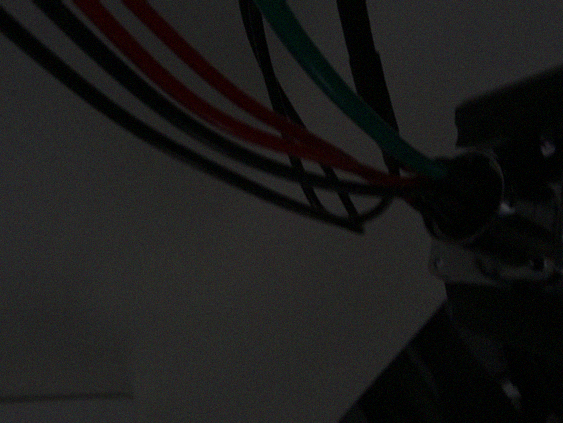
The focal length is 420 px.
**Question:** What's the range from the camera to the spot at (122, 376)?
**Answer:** ~33.1 centimetres.

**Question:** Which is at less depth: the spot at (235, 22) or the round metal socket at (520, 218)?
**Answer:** The round metal socket at (520, 218).

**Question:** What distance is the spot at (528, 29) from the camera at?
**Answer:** ~22.0 centimetres.

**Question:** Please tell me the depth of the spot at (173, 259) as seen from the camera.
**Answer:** ~26.8 centimetres.

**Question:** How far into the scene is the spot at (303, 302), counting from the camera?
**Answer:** ~33.1 centimetres.

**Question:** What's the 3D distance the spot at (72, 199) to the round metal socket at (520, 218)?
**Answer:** ~21.3 centimetres.

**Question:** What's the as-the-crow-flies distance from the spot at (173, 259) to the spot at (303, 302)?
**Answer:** ~11.6 centimetres.

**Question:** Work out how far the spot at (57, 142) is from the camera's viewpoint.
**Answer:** ~20.1 centimetres.

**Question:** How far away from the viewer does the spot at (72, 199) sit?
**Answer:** ~22.3 centimetres.

